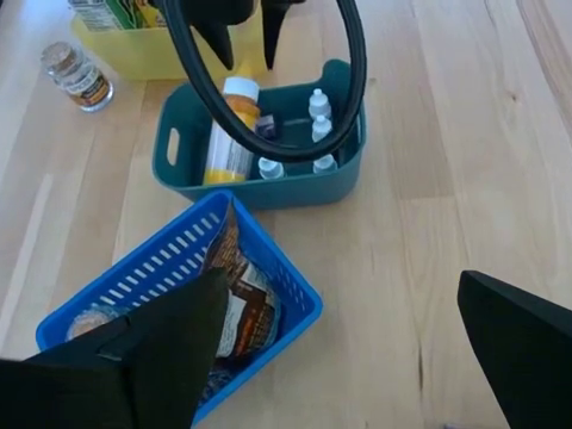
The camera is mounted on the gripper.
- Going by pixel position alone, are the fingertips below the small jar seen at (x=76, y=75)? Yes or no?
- yes
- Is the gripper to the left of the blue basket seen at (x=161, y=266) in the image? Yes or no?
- no
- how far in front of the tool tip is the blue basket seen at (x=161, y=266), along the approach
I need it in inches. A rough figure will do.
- 6 in
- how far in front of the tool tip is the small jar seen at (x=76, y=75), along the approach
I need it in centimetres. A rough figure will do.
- 29 cm
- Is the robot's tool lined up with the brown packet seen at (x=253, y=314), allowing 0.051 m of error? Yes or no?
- no
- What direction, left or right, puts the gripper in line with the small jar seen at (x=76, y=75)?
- left
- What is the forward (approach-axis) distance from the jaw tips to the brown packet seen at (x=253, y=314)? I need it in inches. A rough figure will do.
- 4 in
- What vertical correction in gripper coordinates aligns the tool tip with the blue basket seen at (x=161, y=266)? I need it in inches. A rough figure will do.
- down by 3 in
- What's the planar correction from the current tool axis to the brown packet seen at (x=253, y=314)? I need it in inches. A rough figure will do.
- left by 2 in and down by 3 in
